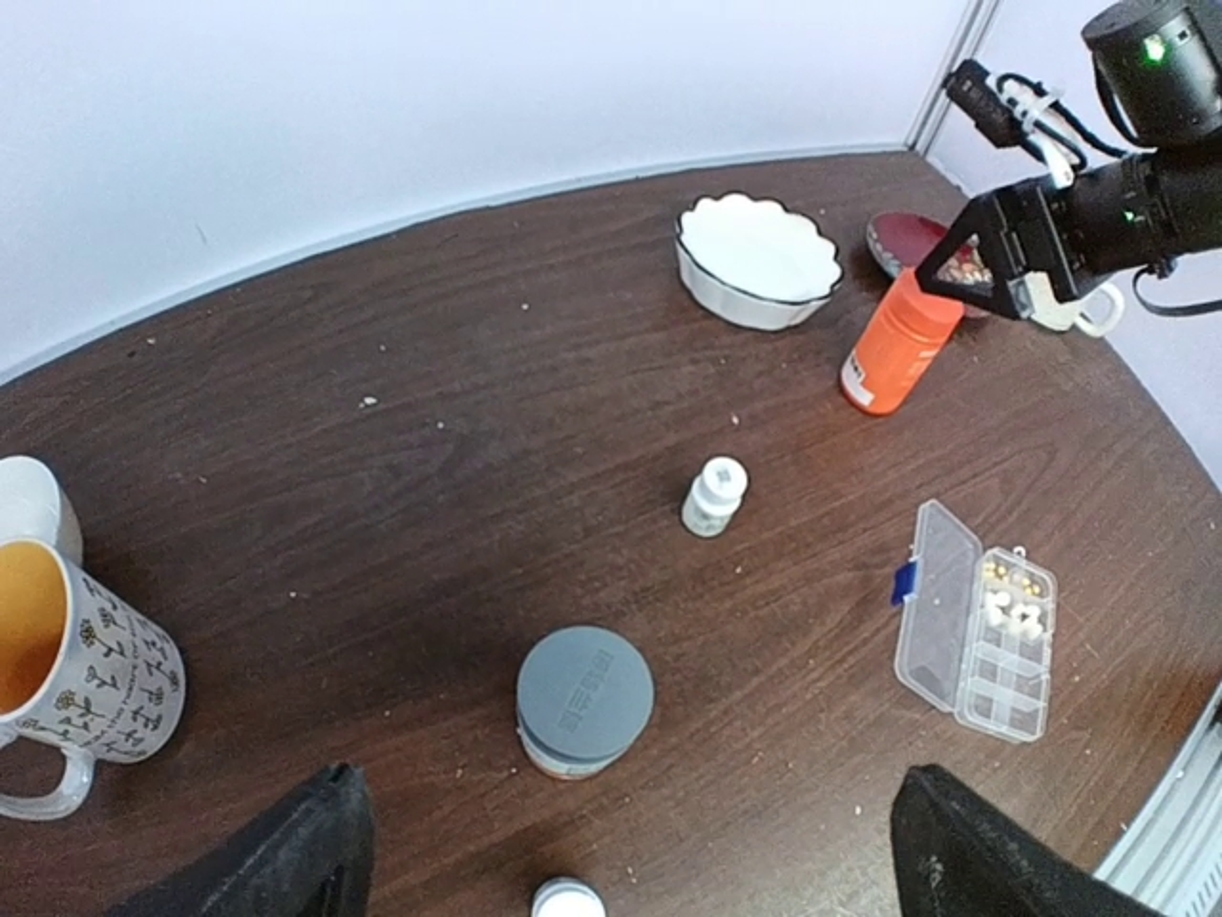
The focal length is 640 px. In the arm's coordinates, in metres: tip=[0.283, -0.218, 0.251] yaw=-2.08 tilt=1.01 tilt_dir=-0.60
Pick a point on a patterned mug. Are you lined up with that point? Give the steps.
Patterned mug: pixel (90, 673)
Where the gripper would land if lowered vertically: (569, 839)
Offset right in the picture ≈ -0.221 m
Offset up in the picture ≈ 0.032 m
Picture right, in the arm's axes = (cos(yaw), sin(yaw)) = (cos(-2.08), sin(-2.08)) = (-0.487, -0.873)
Picture up, in the arm's axes = (-sin(yaw), cos(yaw)) = (0.873, -0.487)
Move = offset right · picture right + offset up · picture up = -0.221 · (-0.487, -0.873) + 0.032 · (0.873, -0.487) = (0.136, 0.177) m
Target = tip + move = (0.283, -0.218) + (0.136, 0.177) = (0.419, -0.041) m
Length of the move = √(0.136² + 0.177²) = 0.223 m
Lined up (within 0.02 m)? 0.223 ≥ 0.02, so no
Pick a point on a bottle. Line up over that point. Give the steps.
Bottle: pixel (909, 325)
Where the gripper would land if lowered vertically: (569, 839)
Offset right in the picture ≈ 0.203 m
Offset up in the picture ≈ 0.294 m
Picture right, in the arm's axes = (cos(yaw), sin(yaw)) = (cos(-2.08), sin(-2.08)) = (-0.487, -0.873)
Picture up, in the arm's axes = (-sin(yaw), cos(yaw)) = (0.873, -0.487)
Move = offset right · picture right + offset up · picture up = 0.203 · (-0.487, -0.873) + 0.294 · (0.873, -0.487) = (0.158, -0.320) m
Target = tip + move = (0.283, -0.218) + (0.158, -0.320) = (0.441, -0.538) m
Length of the move = √(0.158² + (-0.320)²) = 0.357 m
Lined up before the move (within 0.02 m)? 0.357 ≥ 0.02, so no
